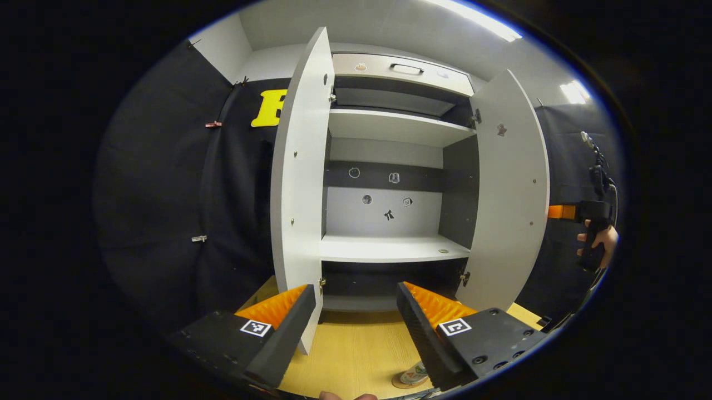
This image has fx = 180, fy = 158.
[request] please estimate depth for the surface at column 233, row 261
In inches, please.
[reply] 32.4 inches
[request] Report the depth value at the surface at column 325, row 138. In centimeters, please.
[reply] 41.0 centimeters
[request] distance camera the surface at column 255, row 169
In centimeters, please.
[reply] 84.3 centimeters
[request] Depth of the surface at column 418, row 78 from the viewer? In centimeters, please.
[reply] 41.6 centimeters
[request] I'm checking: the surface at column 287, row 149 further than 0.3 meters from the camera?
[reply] no
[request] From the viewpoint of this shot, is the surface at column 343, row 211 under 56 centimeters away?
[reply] no
